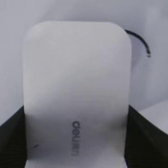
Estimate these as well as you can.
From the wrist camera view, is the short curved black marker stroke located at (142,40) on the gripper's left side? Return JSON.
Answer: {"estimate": false}
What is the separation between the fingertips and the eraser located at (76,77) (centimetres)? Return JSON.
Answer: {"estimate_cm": 3.9}
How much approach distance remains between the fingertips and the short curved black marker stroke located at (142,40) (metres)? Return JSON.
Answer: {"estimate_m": 0.028}
